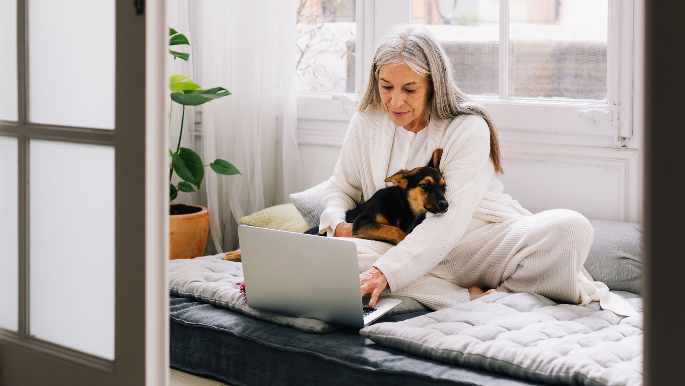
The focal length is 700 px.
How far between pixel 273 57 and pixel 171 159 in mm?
687

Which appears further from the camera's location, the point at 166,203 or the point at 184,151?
the point at 184,151

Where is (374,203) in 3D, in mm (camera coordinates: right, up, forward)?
(104, -36, 2291)

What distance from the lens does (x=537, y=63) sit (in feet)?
9.17

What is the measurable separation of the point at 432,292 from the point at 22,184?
1205 mm

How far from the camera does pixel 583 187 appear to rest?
2.71 metres

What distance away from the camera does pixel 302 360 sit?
1805 millimetres

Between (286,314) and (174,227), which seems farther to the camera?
(174,227)

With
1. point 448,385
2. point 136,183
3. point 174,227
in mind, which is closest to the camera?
point 136,183

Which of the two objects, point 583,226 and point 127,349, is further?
point 583,226

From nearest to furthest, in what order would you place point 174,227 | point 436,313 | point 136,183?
point 136,183 < point 436,313 < point 174,227

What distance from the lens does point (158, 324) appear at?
133 centimetres

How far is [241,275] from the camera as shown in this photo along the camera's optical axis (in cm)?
240

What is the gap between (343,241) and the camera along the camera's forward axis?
5.70 feet

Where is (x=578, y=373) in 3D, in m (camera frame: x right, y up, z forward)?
(0.51, -0.39, 1.51)

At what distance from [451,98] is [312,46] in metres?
1.26

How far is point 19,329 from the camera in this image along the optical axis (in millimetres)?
1545

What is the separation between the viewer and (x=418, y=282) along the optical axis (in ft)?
7.05

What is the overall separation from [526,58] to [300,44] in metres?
1.15

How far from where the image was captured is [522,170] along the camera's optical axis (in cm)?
282

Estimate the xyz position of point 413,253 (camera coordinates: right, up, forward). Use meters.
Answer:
(0.21, -0.18, 2.09)

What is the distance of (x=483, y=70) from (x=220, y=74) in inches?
48.7

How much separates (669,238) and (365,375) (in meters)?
0.93
